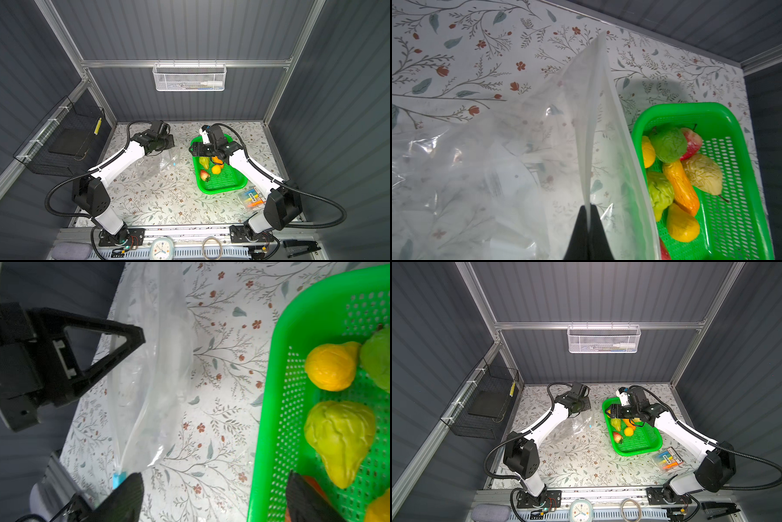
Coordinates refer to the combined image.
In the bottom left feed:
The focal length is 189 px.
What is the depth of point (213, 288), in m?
0.399
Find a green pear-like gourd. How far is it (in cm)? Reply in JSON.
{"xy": [340, 439], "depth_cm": 18.4}
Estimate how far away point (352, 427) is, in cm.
18.1
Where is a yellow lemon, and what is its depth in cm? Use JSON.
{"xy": [331, 366], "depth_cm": 21.2}
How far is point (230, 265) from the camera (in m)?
0.386
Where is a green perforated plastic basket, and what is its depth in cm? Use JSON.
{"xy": [278, 387], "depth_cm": 20.2}
